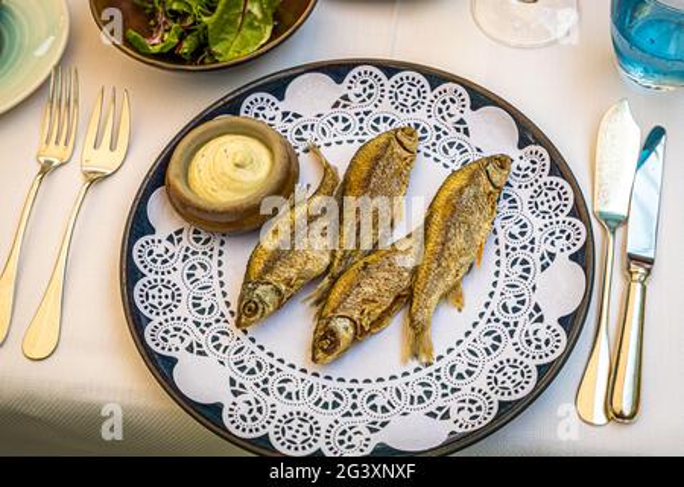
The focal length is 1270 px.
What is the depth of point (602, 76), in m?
0.867
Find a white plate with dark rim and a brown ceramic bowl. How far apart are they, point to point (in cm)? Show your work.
White plate with dark rim: pixel (368, 375), depth: about 76.4 cm
Brown ceramic bowl: pixel (248, 203), depth: about 79.1 cm
Offset in the image plane: about 12.8 cm
Depth offset = 79.1 - 76.4 = 2.7 cm
Straight-line distance = sqrt(offset in the image plane^2 + depth offset^2) = sqrt(12.8^2 + 2.7^2) = 13.1 cm
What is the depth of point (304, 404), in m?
0.757
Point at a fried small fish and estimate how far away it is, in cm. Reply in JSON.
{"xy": [453, 244], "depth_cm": 78.7}
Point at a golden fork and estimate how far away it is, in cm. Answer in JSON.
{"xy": [93, 171], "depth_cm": 84.6}
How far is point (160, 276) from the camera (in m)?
0.802
